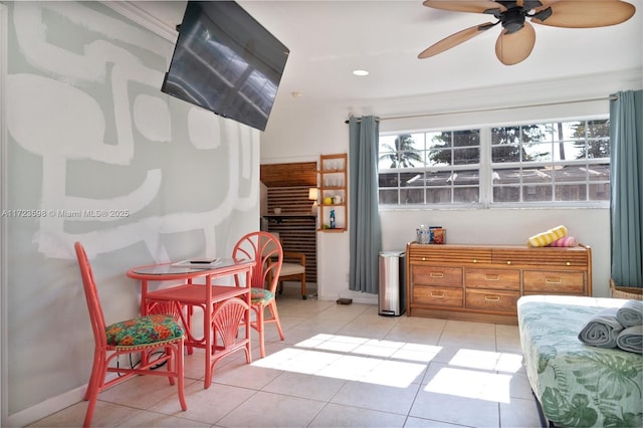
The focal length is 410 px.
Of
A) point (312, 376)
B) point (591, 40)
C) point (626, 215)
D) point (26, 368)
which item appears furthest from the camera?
point (626, 215)

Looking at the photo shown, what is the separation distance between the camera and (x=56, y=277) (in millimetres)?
2344

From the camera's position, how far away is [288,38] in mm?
3314

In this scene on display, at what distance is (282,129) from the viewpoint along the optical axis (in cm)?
561

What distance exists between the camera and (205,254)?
141 inches

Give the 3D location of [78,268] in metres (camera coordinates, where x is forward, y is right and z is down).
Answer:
(2.47, -1.45, 0.33)

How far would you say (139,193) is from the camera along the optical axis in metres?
2.89

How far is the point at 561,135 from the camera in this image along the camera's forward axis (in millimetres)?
4520

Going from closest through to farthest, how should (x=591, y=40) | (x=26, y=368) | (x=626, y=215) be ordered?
(x=26, y=368)
(x=591, y=40)
(x=626, y=215)

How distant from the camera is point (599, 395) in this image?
1.72 metres

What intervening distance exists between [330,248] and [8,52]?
12.8 ft

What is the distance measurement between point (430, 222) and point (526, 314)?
249 cm

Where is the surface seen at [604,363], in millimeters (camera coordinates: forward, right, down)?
(1738, 1193, 629)

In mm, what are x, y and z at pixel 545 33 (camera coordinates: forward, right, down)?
(3260, 1768, -1427)

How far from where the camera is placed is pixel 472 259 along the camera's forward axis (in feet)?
14.1

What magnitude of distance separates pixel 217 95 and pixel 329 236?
2.92 meters

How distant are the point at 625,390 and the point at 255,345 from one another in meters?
2.59

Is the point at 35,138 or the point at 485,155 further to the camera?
the point at 485,155

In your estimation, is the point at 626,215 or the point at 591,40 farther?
the point at 626,215

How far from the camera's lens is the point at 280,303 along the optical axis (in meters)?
5.24

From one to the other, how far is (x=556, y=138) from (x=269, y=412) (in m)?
4.13

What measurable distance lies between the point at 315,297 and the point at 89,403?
3583 millimetres

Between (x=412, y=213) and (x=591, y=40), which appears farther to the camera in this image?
(x=412, y=213)
